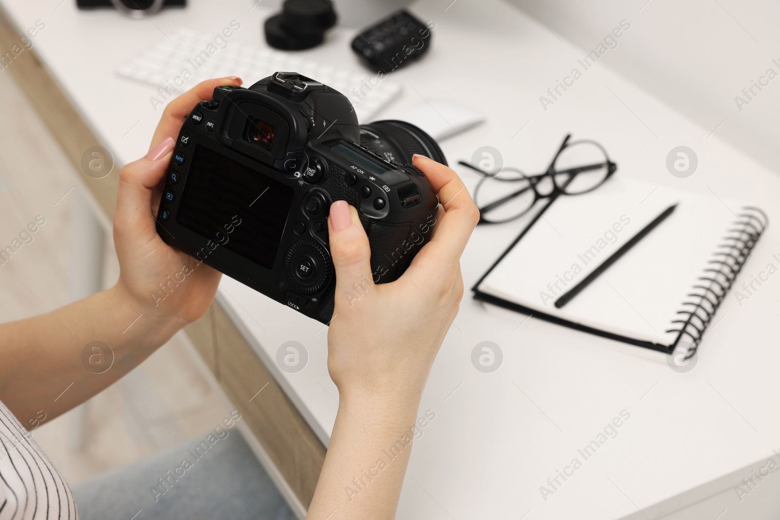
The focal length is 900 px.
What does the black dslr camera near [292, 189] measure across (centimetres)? 15.4 cm
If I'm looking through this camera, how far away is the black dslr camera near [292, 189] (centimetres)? 50.5 cm
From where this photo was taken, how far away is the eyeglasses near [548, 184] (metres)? 0.684 m
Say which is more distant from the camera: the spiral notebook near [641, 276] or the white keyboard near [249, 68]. The white keyboard
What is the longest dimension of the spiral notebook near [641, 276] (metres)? 0.191 m
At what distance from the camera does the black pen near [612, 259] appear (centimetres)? 61.5 cm
